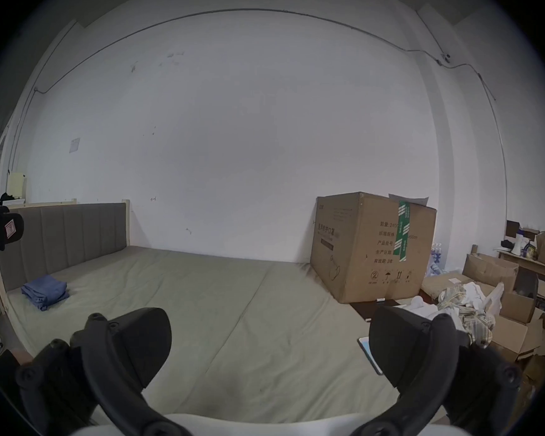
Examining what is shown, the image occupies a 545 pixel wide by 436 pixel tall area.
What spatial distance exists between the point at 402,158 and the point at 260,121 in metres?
1.284

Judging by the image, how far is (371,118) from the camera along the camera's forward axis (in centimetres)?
125.6

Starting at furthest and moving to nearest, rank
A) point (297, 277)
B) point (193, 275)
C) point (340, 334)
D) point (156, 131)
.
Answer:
1. point (156, 131)
2. point (297, 277)
3. point (193, 275)
4. point (340, 334)

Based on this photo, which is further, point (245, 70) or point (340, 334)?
point (245, 70)

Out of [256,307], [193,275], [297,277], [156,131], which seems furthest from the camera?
[156,131]

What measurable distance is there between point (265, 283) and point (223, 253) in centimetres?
53.1

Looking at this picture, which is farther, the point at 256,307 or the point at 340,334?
the point at 256,307

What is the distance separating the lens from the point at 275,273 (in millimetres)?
1045

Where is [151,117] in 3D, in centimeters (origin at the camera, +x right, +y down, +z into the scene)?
(-104.4, -89.4, 115.7)

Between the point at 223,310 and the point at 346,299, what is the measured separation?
542 millimetres

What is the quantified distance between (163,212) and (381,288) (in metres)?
1.533

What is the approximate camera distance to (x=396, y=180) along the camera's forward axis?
131.6cm

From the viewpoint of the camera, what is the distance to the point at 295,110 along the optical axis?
123.8 centimetres

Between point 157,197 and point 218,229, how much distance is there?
1.891 feet

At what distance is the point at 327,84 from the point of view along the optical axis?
122.4cm

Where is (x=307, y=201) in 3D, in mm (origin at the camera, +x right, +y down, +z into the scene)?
(263, -121, 1301)

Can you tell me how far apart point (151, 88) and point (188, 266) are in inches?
65.07

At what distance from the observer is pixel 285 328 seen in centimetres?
52.0

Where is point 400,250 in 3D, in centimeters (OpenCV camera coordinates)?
(61.8, 15.1, 70.7)

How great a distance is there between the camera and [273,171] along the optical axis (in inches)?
49.98

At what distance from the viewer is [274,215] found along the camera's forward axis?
50.88 inches

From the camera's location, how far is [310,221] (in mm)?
1314
